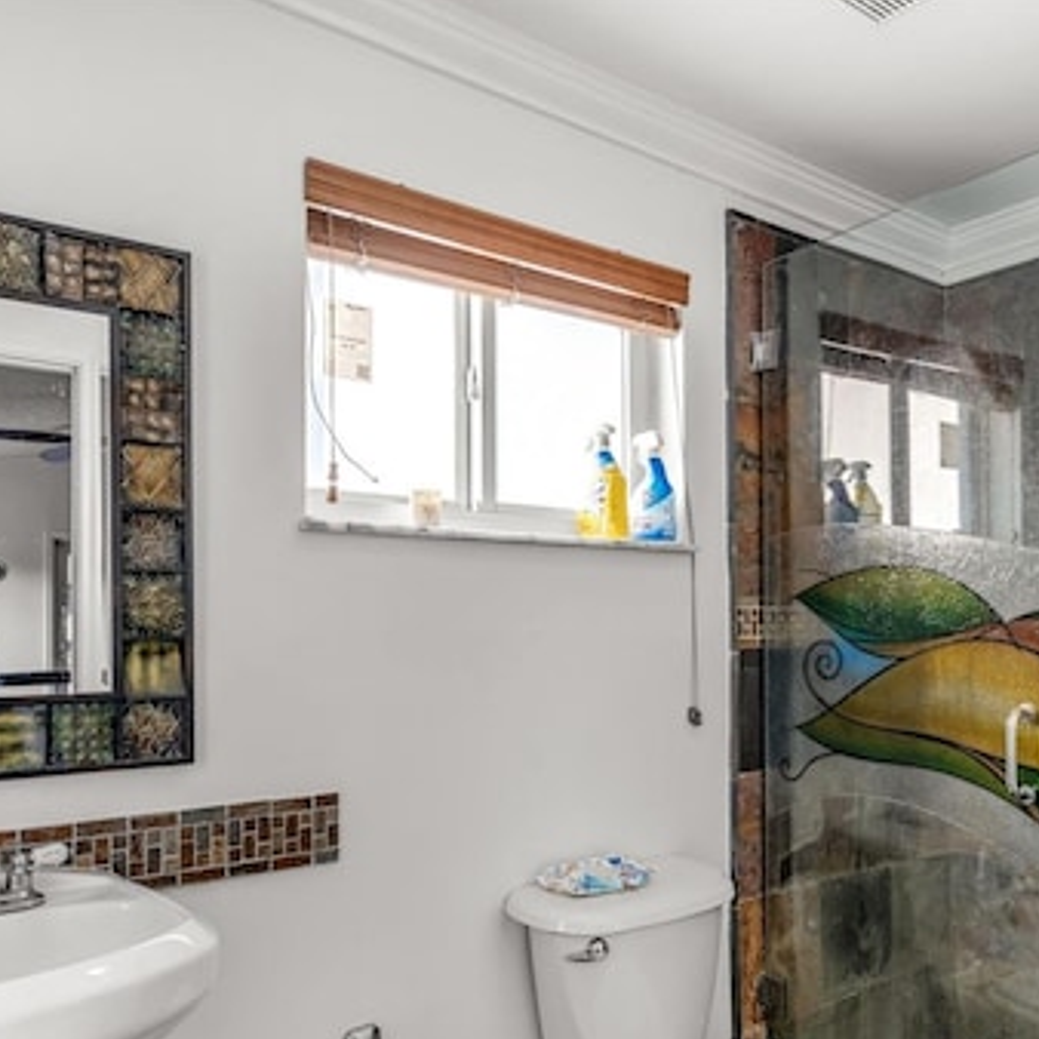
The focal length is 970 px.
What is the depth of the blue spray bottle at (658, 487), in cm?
214.1
